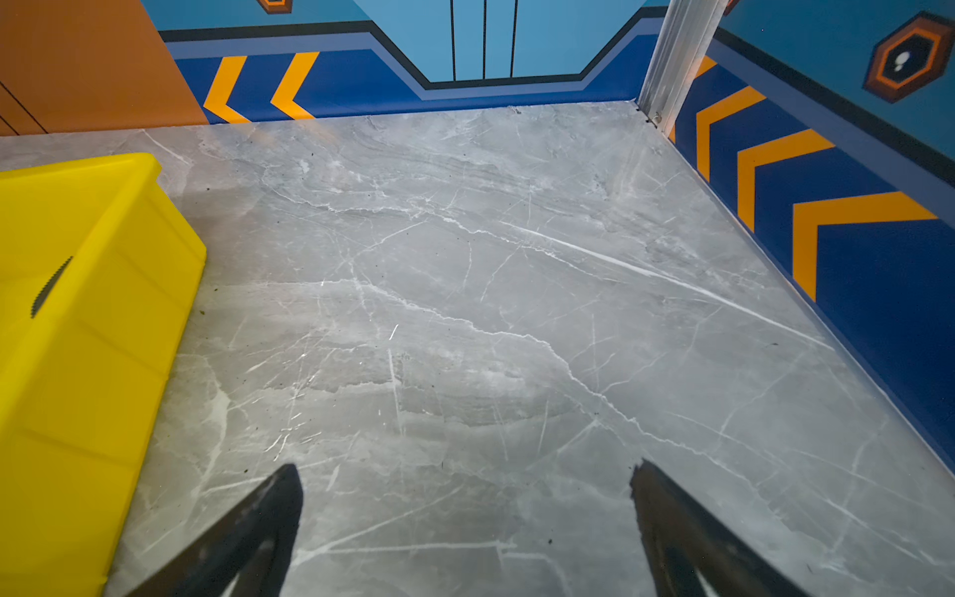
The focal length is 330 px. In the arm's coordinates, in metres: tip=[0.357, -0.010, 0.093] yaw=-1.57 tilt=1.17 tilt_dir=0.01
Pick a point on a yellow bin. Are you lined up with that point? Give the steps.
Yellow bin: pixel (101, 249)
Going straight down, the gripper lands at: (473, 530)
Offset right in the picture ≈ -0.182 m
Offset up in the picture ≈ 0.098 m
Picture right, in the arm's axes = (cos(yaw), sin(yaw)) = (cos(-1.57), sin(-1.57)) = (0.001, -1.000)
Picture up, in the arm's axes = (-sin(yaw), cos(yaw)) = (1.000, 0.001)
Move = offset right × picture right + offset up × picture up = -0.182 × (0.001, -1.000) + 0.098 × (1.000, 0.001) = (0.098, 0.182) m
Target = tip + move = (0.357, -0.010) + (0.098, 0.182) = (0.455, 0.172) m
Distance to move = √(0.098² + 0.182²) = 0.207 m
Lined up (within 0.02 m)? 0.207 ≥ 0.02, so no
